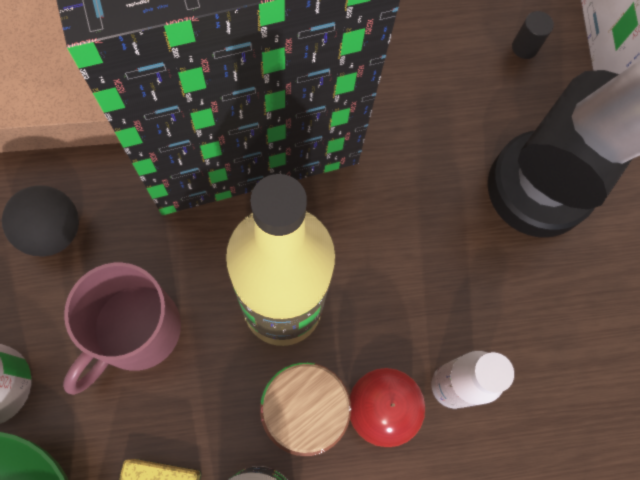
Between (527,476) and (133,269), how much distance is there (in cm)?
40.1

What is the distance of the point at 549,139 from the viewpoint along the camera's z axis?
1.781 feet

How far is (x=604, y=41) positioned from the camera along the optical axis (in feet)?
2.32

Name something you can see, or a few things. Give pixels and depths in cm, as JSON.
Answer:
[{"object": "ball", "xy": [40, 220], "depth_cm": 59.1}]

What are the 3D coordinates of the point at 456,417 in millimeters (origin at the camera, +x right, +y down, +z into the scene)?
(128, 166, 621)

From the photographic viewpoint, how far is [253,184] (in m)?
0.66

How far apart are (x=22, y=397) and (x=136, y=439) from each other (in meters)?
0.11

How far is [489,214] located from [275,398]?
306 mm

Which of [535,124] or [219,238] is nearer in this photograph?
[219,238]

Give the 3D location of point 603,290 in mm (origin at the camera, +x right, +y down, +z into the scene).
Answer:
(283, 51, 663)

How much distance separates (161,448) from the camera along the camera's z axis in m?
0.60

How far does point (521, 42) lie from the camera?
715 millimetres

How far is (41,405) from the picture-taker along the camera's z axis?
60.6 centimetres

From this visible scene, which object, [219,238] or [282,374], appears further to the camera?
[219,238]

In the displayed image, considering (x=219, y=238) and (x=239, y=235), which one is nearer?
(x=239, y=235)

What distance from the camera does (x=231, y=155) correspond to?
0.58 m

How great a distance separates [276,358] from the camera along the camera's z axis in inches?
24.74

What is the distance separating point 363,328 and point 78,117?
340mm
